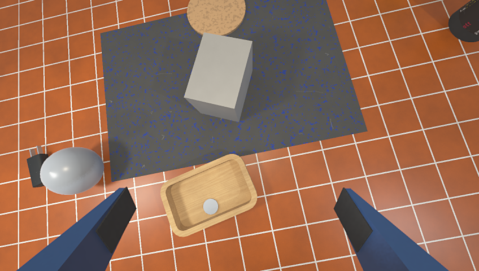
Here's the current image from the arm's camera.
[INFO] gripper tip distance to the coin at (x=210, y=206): 19.2 cm.
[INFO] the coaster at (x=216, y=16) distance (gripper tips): 32.7 cm.
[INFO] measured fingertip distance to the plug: 37.2 cm.
